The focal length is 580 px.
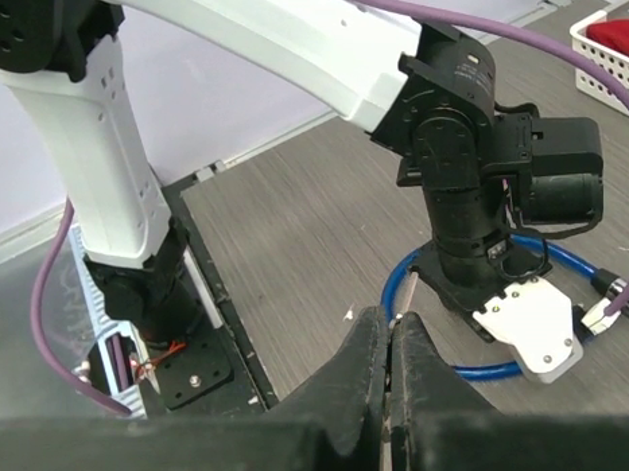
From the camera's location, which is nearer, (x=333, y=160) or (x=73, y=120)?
(x=73, y=120)

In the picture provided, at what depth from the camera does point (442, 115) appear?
0.323 meters

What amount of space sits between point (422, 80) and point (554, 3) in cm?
76.8

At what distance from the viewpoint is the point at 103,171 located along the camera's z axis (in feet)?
1.464

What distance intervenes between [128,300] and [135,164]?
13.8 cm

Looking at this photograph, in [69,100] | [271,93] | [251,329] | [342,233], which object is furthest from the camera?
[271,93]

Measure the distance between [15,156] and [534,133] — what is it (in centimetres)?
66.2

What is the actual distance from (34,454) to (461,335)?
53.4cm

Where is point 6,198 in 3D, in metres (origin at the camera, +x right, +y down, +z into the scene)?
(-0.395, -0.047, 0.820)

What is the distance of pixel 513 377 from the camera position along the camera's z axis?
49.5 centimetres

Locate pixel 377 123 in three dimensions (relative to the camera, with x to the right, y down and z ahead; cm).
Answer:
(3.7, -6.5, 33.7)

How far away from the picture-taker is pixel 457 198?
0.375m

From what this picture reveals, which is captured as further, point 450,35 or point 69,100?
point 69,100

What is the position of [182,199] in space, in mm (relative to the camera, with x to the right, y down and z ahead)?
(-170, -46, 804)

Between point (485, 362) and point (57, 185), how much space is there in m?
0.617

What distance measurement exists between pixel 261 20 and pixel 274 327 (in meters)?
0.364

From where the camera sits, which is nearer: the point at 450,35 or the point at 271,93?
the point at 450,35

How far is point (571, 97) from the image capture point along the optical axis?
0.726 meters

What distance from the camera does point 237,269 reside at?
684mm

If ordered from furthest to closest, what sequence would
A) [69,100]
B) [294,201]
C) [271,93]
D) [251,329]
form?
[271,93] → [294,201] → [251,329] → [69,100]

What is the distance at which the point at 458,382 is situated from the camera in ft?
0.304

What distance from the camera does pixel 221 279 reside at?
27.01 inches

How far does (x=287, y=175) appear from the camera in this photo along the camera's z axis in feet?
2.540
